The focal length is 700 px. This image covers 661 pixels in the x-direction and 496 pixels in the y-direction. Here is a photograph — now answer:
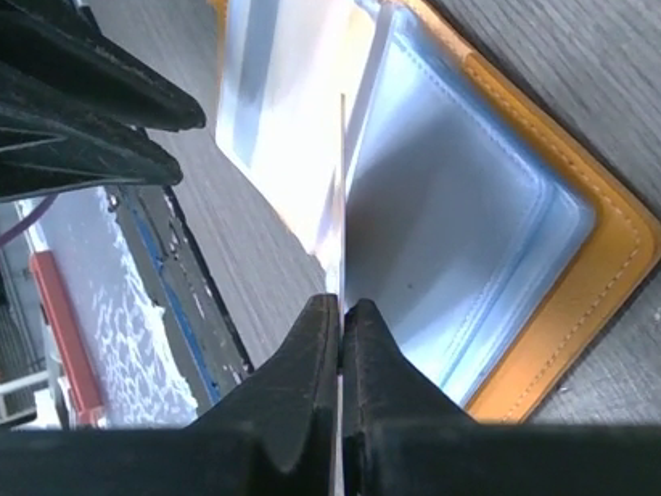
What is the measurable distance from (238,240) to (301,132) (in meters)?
0.11

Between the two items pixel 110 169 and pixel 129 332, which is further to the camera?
pixel 129 332

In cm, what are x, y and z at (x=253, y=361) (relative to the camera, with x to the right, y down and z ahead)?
(-3.6, 5.3, 33.1)

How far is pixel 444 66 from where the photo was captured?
0.15m

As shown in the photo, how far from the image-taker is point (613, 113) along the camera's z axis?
12.5cm

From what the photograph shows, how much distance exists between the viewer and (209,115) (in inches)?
11.75

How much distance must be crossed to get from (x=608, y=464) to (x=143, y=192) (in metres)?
0.41

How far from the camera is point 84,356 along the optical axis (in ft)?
2.55

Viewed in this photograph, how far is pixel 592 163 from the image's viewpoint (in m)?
0.13

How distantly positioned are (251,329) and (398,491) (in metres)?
0.29

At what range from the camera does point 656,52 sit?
0.11 m

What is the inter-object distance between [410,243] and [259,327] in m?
0.15

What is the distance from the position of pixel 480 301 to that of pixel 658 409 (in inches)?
1.66

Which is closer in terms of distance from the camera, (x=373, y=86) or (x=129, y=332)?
(x=373, y=86)

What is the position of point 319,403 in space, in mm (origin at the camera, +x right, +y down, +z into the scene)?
(-1, 19, 87)

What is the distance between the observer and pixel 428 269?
170 millimetres

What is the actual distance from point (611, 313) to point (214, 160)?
209mm

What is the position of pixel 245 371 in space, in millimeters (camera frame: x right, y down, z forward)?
(-41, 60, 345)

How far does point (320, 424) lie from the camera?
0.264 feet

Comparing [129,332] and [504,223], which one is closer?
[504,223]

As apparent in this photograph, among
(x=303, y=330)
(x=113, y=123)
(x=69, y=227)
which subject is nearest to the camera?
(x=303, y=330)

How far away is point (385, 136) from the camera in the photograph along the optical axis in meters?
0.17

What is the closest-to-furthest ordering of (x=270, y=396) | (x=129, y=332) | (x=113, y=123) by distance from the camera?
(x=270, y=396) < (x=113, y=123) < (x=129, y=332)
